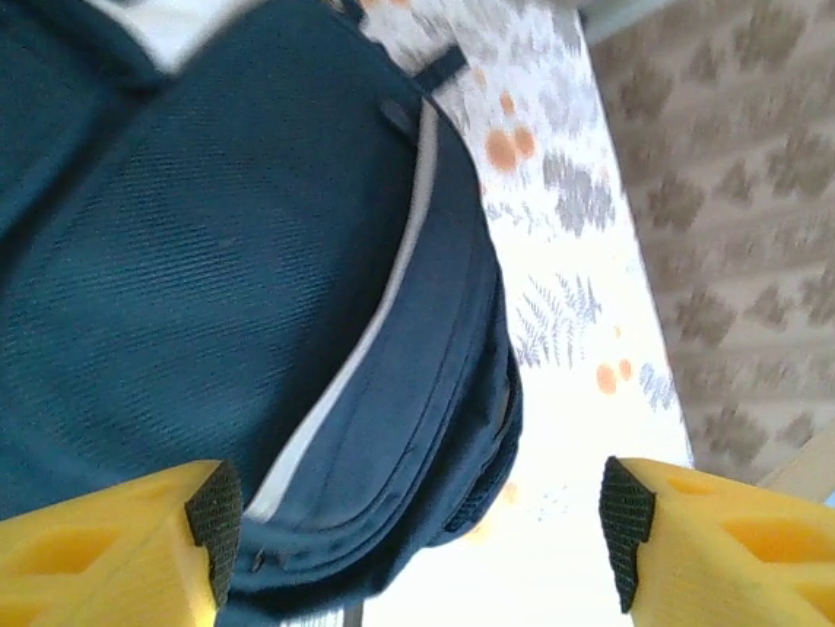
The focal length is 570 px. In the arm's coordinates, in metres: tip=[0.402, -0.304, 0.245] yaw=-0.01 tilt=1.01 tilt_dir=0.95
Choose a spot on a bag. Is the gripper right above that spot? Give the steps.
Bag: at (216, 250)
Where the gripper would land: (180, 476)
Offset right in the picture ~ 0.006 m
Offset up in the picture ~ 0.075 m
Picture right, in the arm's axes = (cos(yaw), sin(yaw)) = (cos(-0.01), sin(-0.01)) = (1.000, -0.010)
Picture up, in the arm's axes = (-sin(yaw), cos(yaw)) = (0.010, 1.000)
Move = offset right * picture right + offset up * picture up = 0.006 * (1.000, -0.010) + 0.075 * (0.010, 1.000) = (0.007, 0.075) m
Target = tip + move = (0.402, -0.304) + (0.007, 0.075) = (0.409, -0.229) m
Length of the move = sqrt(0.007**2 + 0.075**2) = 0.075 m
Lined up (within 0.02 m)? 0.075 >= 0.02, so no
